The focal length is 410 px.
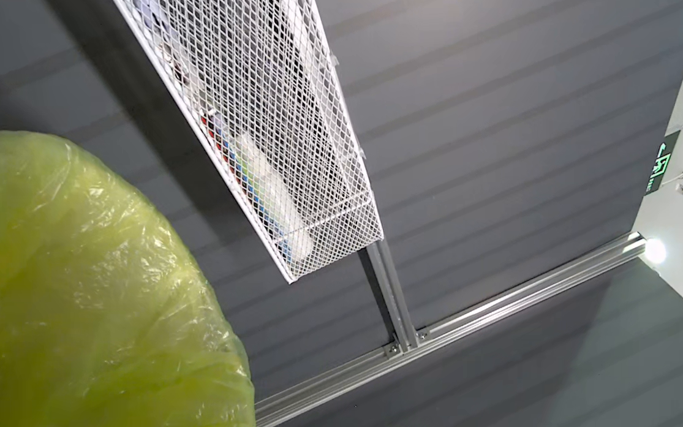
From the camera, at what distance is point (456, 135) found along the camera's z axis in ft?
1.713

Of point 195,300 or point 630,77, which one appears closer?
point 195,300

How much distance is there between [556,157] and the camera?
23.16 inches

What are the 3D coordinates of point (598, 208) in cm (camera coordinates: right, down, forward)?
(45.4, -0.7, 68.6)

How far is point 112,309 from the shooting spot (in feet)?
1.064

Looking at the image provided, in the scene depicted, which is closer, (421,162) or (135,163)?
(135,163)

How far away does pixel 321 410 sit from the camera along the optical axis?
2.429ft

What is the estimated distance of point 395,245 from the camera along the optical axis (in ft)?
2.000

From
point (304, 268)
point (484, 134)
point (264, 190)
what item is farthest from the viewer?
point (484, 134)

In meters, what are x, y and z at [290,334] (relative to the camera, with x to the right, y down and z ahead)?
(-0.080, 0.188, 0.671)

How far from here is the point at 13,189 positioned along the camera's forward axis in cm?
23.3

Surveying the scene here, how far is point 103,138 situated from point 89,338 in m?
0.191

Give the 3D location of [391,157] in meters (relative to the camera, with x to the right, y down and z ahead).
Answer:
(0.065, -0.063, 0.519)

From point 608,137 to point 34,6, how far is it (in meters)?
0.678

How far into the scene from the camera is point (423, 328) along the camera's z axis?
753 mm

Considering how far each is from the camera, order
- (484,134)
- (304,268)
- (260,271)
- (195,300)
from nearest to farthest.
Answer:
1. (195,300)
2. (304,268)
3. (484,134)
4. (260,271)

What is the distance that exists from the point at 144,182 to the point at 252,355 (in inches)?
13.04

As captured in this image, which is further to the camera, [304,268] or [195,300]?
[304,268]

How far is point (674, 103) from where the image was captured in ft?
1.920

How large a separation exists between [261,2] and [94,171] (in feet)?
0.605

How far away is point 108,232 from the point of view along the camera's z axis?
305 mm

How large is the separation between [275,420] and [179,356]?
46.7 cm

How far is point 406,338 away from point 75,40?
23.38 inches
